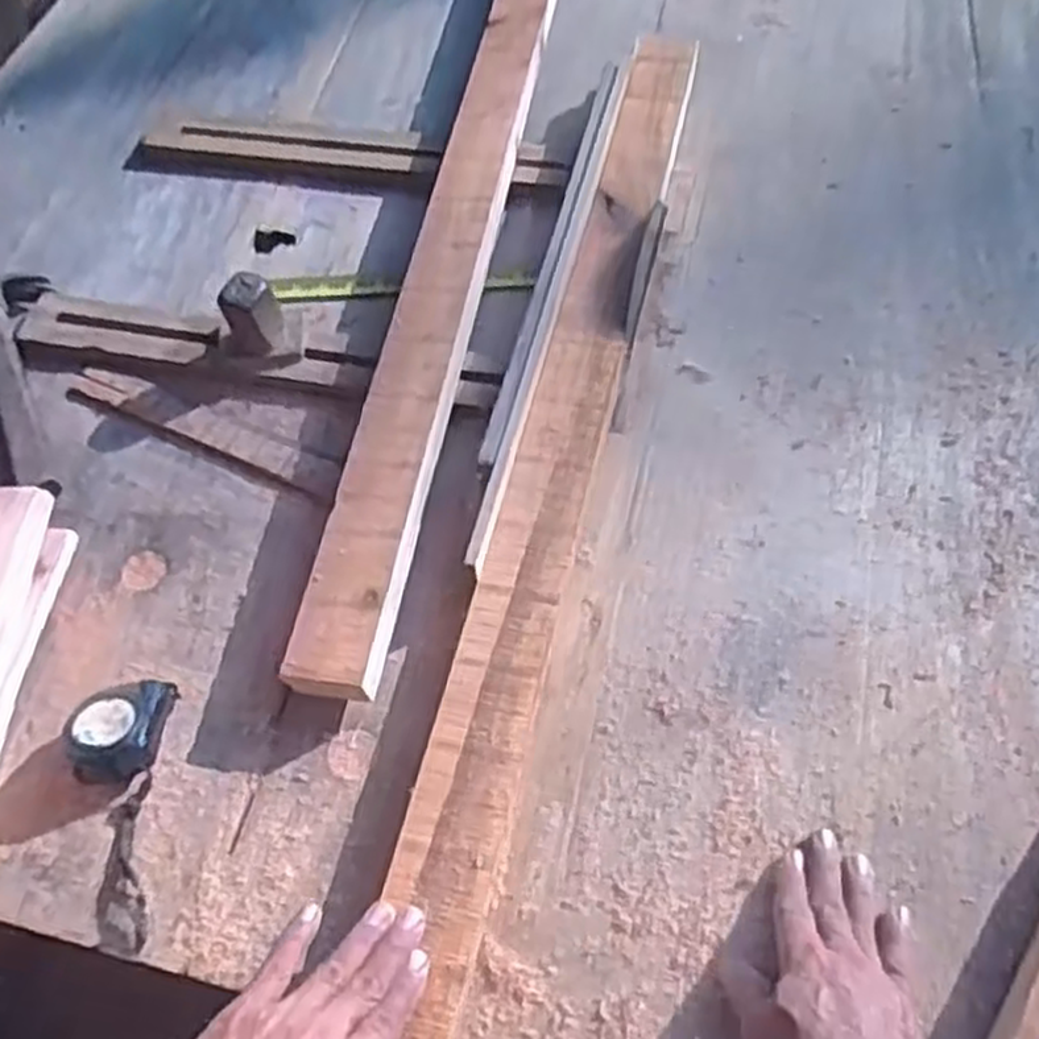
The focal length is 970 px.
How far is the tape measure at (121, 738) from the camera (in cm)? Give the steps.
Edge pixels: (61, 732), (163, 732)
Real span ~ 6.7 cm
Span in the image = 163 - 61 = 102 px
Distance from the camera = focal length * real span / span in the image = 970 * 6.7 / 102 = 63.7 cm
